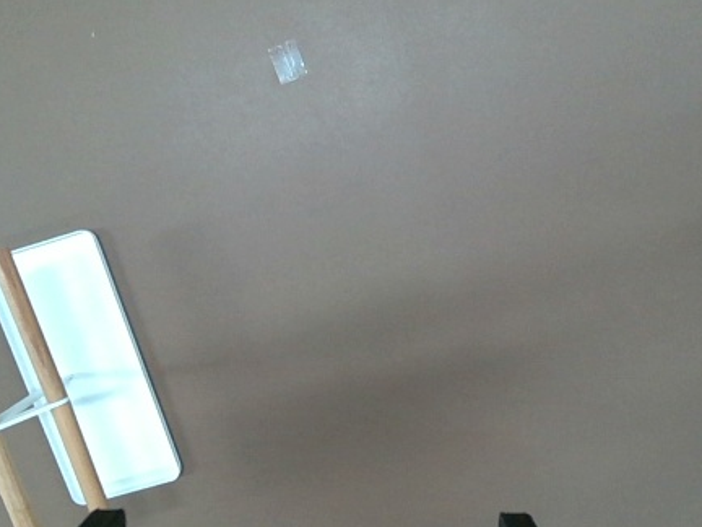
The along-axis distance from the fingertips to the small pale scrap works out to 377 mm.
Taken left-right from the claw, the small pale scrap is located 46 mm left.
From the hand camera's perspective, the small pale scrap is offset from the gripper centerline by 221 mm up.
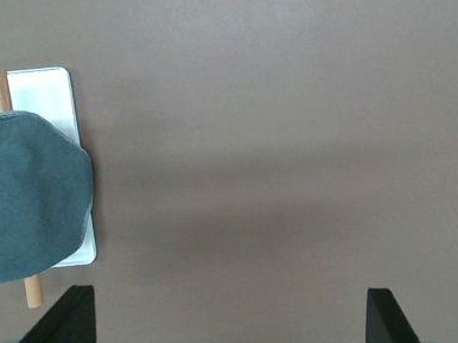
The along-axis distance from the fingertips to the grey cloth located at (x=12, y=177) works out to 271 mm.
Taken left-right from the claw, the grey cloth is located 229 mm left.
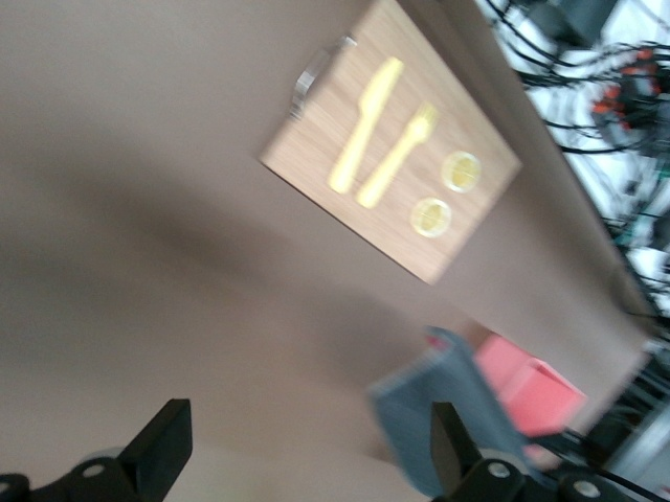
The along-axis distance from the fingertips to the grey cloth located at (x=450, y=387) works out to 186 mm.
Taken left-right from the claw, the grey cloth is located 109 mm right.
